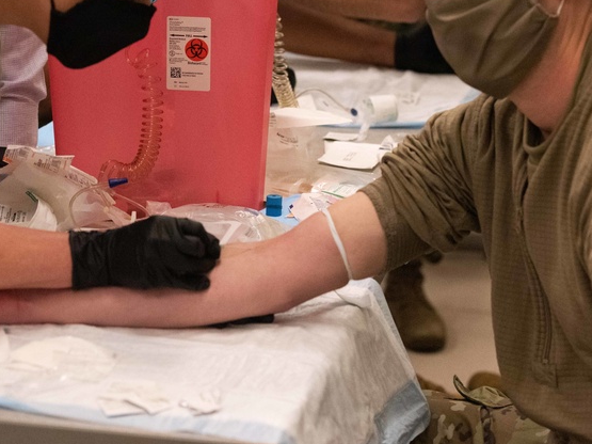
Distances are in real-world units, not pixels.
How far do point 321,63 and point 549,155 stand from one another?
1658mm

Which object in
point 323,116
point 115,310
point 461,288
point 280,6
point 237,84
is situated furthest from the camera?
point 461,288

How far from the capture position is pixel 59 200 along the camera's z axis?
1688mm

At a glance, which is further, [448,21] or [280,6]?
[280,6]

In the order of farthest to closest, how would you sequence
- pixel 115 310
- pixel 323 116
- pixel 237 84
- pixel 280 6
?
1. pixel 280 6
2. pixel 323 116
3. pixel 237 84
4. pixel 115 310

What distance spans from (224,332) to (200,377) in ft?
0.51

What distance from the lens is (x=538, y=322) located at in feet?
4.93

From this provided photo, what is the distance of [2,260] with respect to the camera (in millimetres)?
1365

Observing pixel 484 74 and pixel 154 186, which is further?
pixel 154 186

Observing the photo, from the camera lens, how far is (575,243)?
4.50ft

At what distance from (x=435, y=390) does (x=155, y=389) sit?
0.90 m

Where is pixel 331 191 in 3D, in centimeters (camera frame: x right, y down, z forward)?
(6, -5, 197)

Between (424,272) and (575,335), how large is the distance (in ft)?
7.37

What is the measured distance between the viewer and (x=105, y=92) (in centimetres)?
184

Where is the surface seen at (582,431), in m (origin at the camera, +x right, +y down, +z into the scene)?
(0.35, 0.26, 1.45)

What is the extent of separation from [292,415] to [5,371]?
1.07ft

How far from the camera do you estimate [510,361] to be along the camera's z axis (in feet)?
5.07

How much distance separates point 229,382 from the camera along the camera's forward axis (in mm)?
1270

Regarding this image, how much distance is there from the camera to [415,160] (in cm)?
162

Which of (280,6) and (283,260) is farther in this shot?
(280,6)

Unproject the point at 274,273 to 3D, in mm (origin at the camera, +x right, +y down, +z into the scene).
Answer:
(-27, 66, 1496)

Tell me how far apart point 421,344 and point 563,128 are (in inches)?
71.0

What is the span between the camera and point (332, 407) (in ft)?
4.38
